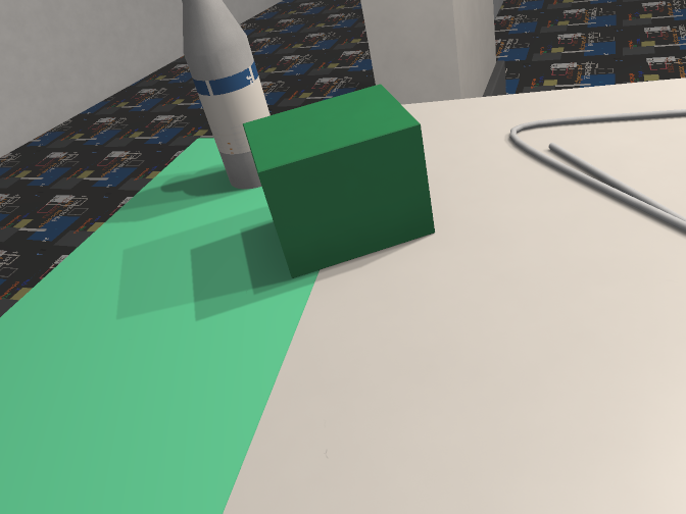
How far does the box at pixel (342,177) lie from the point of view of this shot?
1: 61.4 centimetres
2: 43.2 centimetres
2
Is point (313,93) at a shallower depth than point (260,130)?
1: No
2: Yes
1
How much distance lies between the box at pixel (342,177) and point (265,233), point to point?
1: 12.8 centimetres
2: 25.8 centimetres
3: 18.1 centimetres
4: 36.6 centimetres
1
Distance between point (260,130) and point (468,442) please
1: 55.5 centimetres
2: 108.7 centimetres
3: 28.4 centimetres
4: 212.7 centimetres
3
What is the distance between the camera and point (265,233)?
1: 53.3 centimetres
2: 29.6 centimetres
1
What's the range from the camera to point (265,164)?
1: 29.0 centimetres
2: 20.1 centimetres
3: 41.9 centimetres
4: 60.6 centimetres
3
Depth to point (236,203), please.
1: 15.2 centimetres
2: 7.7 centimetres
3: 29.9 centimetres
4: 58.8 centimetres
4
